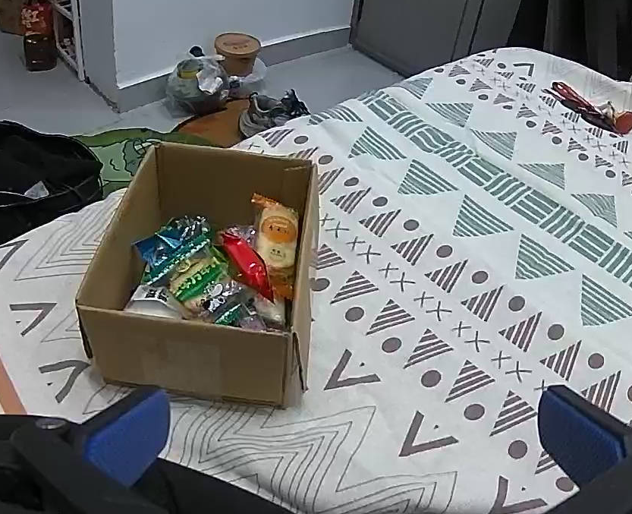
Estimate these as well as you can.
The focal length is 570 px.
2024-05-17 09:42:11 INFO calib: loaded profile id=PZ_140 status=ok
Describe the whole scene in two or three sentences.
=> A cardboard box holding shiny packets in several colours rests on a white cover printed with green and brown geometric shapes. Behind it on the floor are shoes, a plastic bag, a brown tub and a bottle of dark drink, with a black bag off to the left. Two blue gripper pads show at the bottom corners.
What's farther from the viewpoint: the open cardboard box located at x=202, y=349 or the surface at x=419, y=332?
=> the surface at x=419, y=332
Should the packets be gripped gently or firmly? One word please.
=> Gently
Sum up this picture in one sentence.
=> An open cardboard box of colourful wrapped packets sits on a patterned bedspread, with the gripper's blue-padded fingers at the bottom of the frame.
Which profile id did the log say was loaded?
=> PZ_140
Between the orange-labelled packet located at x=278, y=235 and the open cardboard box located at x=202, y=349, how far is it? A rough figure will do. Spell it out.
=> fourteen centimetres
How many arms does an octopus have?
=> Eight arms
